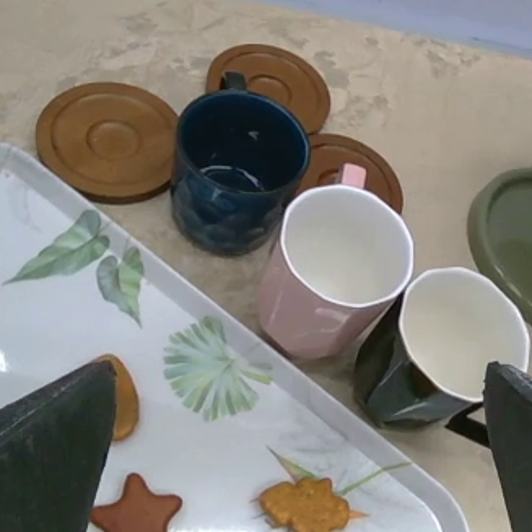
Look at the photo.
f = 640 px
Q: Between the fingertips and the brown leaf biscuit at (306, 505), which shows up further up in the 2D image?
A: The fingertips
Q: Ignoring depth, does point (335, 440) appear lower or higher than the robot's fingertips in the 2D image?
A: Lower
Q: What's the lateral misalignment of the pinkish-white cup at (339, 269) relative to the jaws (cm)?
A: Right by 1.3cm
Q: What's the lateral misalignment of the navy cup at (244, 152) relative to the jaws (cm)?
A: Left by 5.4cm
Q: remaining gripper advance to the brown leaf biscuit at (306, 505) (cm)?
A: 7.0cm
